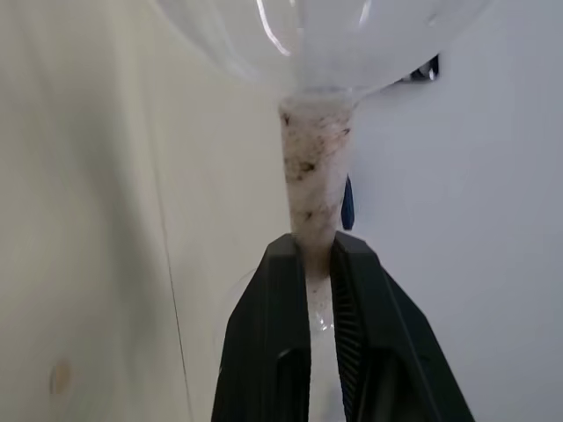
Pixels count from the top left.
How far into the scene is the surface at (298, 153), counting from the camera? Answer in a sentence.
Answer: In this image, the depth of the surface at (298, 153) is roughly 0.079 meters.
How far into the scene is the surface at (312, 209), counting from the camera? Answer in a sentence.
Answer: In this image, the depth of the surface at (312, 209) is roughly 0.084 meters.
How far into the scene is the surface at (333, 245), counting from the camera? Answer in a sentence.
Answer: In this image, the depth of the surface at (333, 245) is roughly 0.090 meters.
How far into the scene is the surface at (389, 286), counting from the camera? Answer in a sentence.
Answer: In this image, the depth of the surface at (389, 286) is roughly 0.071 meters.
